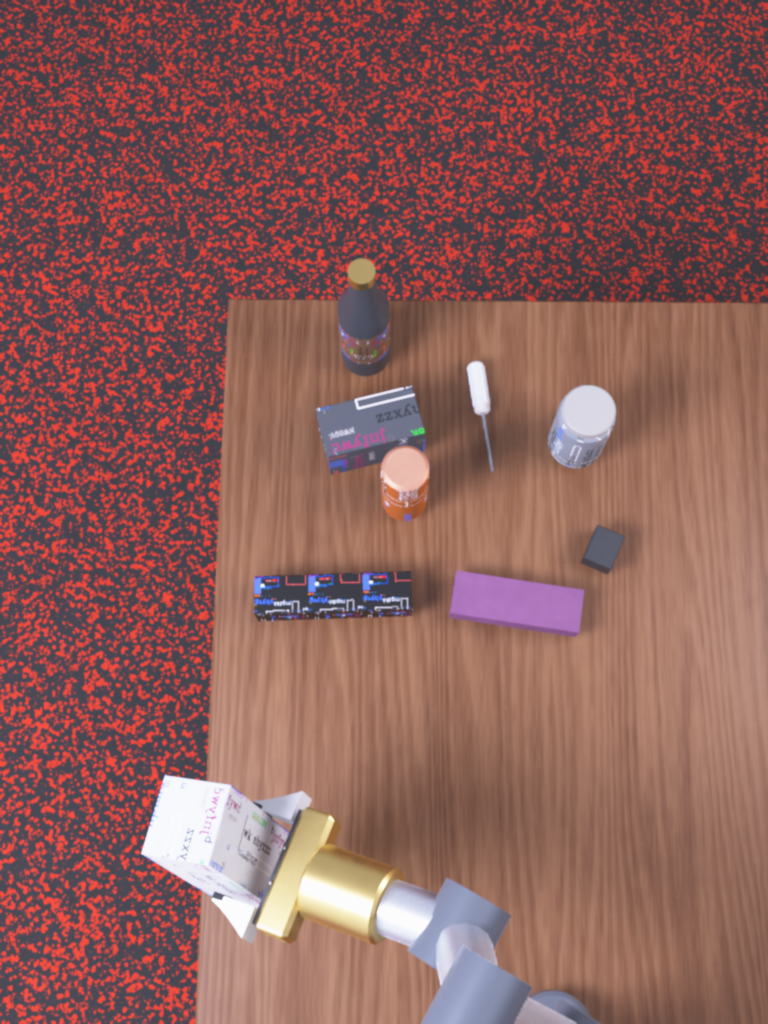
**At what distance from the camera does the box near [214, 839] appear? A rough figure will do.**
I'd say 1.2m.

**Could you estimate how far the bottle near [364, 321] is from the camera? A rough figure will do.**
1.5m from the camera.

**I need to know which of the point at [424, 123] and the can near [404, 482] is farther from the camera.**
My answer is the point at [424, 123].

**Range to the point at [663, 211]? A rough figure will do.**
Around 2.5m.

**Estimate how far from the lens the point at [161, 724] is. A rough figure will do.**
Close to 2.2m.

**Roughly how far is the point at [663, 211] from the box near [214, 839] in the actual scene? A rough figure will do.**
About 1.7m, straight-line.

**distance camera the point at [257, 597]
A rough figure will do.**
1.5m or so.

